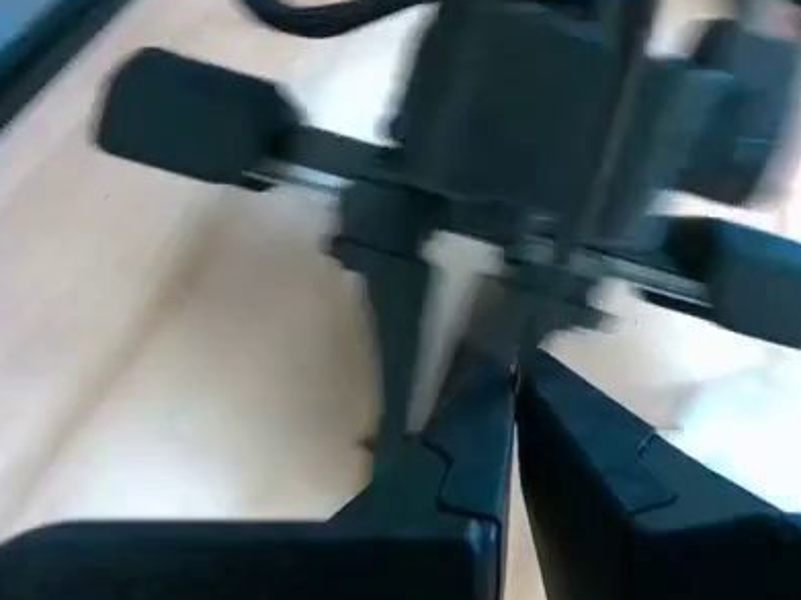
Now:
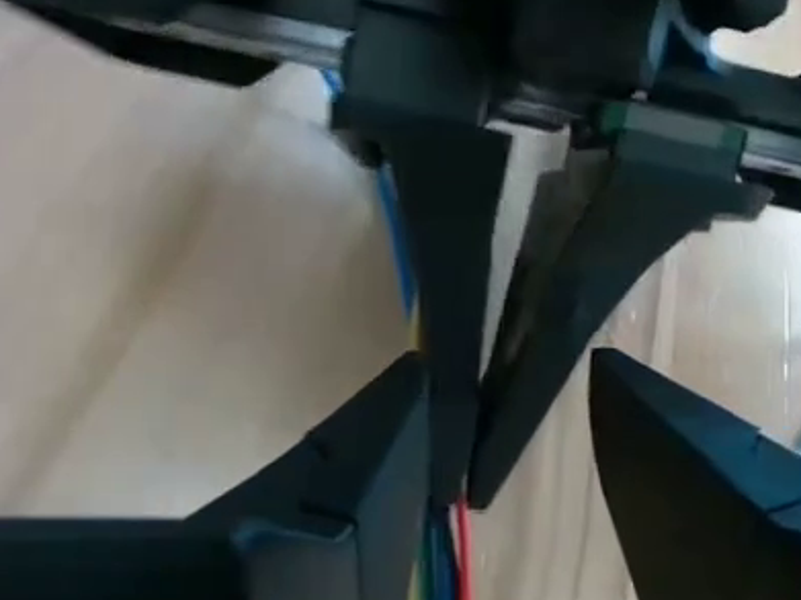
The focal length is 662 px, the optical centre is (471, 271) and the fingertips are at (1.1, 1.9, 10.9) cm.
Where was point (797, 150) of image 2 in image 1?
[643, 274]
